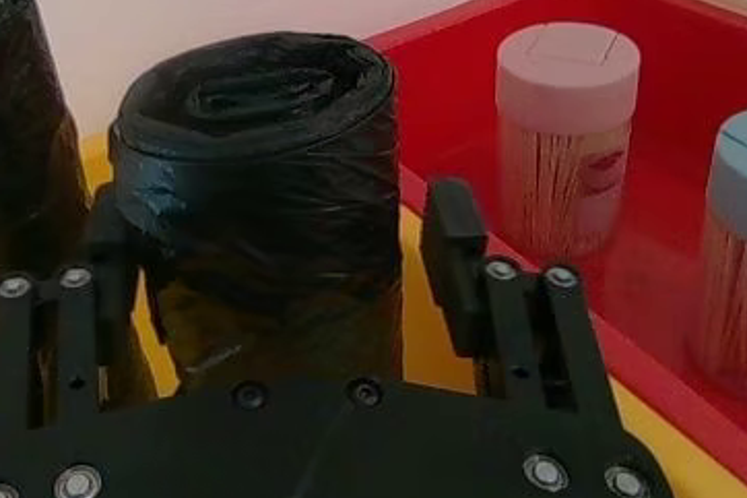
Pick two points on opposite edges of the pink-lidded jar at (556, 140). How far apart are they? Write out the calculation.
Physical size ≈ 4.9 cm
Edges: (498, 136), (628, 147)
Size in pixels = √((628 - 498)² + (147 - 136)²) = 130 px
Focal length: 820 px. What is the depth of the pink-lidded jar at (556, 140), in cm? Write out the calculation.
Depth = focal length · physical size / size in pixels = 820 · 4.9 / 130 = 30.9 cm
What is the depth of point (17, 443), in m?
0.112
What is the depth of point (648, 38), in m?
0.384
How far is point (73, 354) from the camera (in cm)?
14.0
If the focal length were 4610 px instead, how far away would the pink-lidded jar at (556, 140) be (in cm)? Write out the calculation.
Depth = focal length · physical size / size in pixels = 4610 · 4.9 / 130 = 173.8 cm
